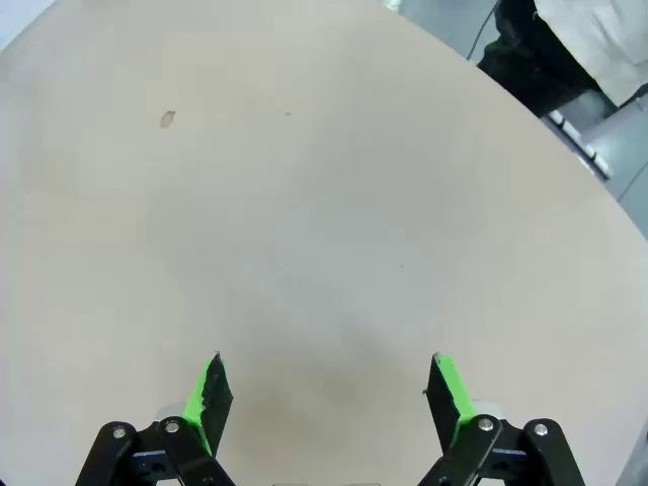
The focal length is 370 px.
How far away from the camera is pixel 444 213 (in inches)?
11.08

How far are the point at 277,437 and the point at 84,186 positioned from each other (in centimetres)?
24.0

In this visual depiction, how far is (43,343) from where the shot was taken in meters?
0.216

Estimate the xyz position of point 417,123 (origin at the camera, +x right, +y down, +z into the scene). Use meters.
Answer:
(0.078, -0.114, 0.292)

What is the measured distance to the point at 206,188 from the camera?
25.6 cm

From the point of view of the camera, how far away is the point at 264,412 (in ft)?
0.774

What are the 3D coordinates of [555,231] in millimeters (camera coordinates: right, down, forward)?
(215, -24, 297)

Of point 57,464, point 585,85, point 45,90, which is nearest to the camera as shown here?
point 57,464

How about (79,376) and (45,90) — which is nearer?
(79,376)

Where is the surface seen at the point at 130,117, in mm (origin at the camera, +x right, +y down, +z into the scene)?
(-160, -114, 257)

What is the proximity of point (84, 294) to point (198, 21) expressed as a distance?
0.261 m

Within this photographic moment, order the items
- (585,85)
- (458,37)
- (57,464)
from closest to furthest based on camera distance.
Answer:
(57,464) → (585,85) → (458,37)

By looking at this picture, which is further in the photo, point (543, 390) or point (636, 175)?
point (636, 175)

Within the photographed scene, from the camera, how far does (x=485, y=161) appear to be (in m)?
0.297

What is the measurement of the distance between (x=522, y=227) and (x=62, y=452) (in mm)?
428

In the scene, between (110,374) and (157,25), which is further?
(157,25)

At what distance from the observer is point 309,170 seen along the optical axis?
0.887 ft

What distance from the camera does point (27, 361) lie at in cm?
21.1

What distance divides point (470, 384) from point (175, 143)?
0.971ft

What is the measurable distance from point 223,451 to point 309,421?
0.214 feet

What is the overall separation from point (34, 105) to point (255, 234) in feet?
0.842

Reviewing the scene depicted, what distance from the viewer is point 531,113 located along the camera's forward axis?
0.318 metres

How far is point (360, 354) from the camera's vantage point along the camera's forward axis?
0.253 meters
